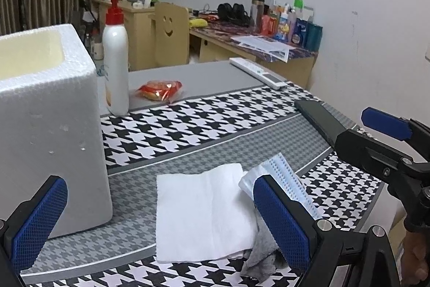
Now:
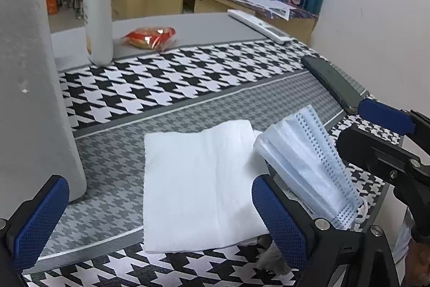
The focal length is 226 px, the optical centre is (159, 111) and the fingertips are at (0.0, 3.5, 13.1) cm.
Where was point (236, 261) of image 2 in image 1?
[227, 270]
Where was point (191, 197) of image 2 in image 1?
[192, 223]
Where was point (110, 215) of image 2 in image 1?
[130, 236]
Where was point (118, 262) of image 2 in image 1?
[137, 269]
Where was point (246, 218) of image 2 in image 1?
[234, 238]
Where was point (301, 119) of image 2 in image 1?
[275, 166]
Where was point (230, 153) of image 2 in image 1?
[223, 189]
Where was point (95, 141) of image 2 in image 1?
[117, 180]
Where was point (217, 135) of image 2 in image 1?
[214, 175]
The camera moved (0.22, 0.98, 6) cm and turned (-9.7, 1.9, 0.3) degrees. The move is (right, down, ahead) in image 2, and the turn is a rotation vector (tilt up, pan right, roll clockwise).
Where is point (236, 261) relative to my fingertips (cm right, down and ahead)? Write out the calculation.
Same point in image 1: (227, 270)
Lens distortion: too large to triangulate
Depth by eye ≈ 12.9 cm
Right of the camera ≈ 5.5 cm
Down from the camera ≈ 10.8 cm
From the fingertips = (right, down, depth) − fingertips = (5.5, 10.8, 12.9) − (0.0, 3.5, 13.1) = (5.5, 7.3, -0.2) cm
Between the fingers? no
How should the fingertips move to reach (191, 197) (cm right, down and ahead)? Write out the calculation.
Same point in image 1: (192, 223)
Lens distortion: too large to triangulate
Depth by eye ≈ 16.8 cm
Right of the camera ≈ 2.5 cm
Down from the camera ≈ 6.8 cm
From the fingertips = (right, down, depth) − fingertips = (2.5, 6.8, 16.8) − (0.0, 3.5, 13.1) = (2.5, 3.3, 3.7) cm
Between the fingers? no
